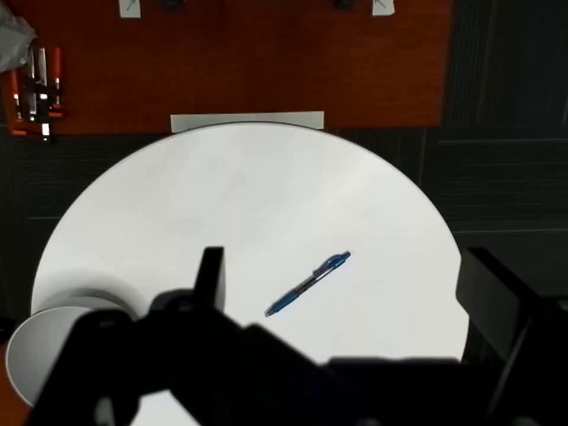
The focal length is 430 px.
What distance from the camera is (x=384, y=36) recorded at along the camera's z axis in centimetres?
122.2

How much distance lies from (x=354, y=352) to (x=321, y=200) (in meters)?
0.235

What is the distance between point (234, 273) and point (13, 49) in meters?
0.936

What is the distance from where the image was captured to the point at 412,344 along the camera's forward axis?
624 mm

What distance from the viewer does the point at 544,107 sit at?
1336 mm

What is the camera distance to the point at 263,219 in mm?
550

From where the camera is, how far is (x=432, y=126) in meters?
1.319

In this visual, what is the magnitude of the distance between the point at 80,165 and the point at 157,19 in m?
0.480

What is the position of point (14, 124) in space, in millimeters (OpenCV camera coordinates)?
(-769, -253, 1199)

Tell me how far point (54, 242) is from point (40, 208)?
35.27 inches

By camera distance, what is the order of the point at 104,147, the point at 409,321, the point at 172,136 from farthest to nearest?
the point at 104,147
the point at 409,321
the point at 172,136

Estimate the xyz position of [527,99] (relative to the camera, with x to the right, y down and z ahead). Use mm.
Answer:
(713, -333, 1322)

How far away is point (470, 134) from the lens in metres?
1.339

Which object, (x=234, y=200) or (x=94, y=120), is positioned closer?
(x=234, y=200)

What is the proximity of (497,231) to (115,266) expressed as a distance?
128.1cm

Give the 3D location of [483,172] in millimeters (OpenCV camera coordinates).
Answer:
(615, -125, 1383)

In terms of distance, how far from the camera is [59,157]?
1.257 m

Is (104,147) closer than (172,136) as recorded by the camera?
No

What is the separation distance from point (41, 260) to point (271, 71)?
866mm

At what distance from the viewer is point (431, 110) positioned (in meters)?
1.302

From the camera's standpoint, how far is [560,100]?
133.2cm

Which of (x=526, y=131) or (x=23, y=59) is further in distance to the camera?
(x=526, y=131)

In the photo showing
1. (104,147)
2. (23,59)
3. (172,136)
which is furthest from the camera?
(104,147)
